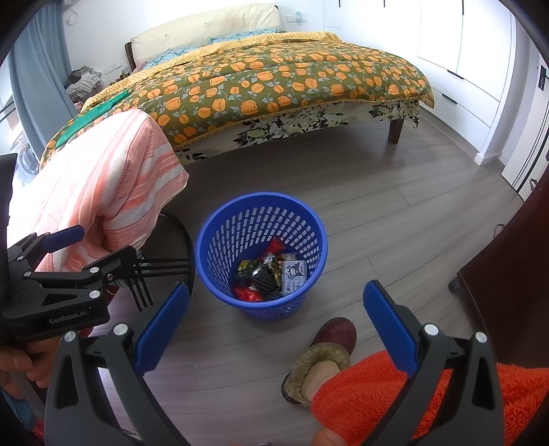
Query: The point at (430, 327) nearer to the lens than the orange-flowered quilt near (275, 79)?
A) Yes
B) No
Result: A
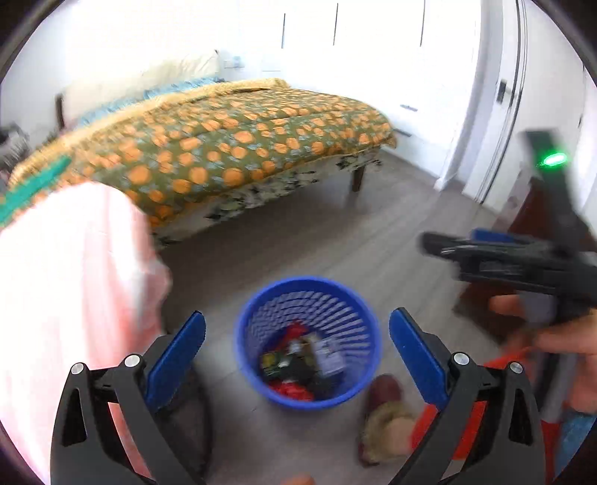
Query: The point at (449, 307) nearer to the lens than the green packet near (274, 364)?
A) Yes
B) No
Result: B
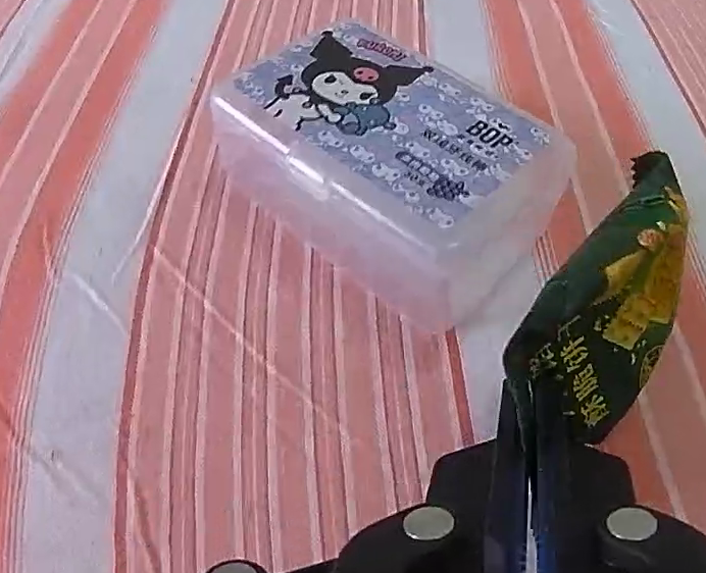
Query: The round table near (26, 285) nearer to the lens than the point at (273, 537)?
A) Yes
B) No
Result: B
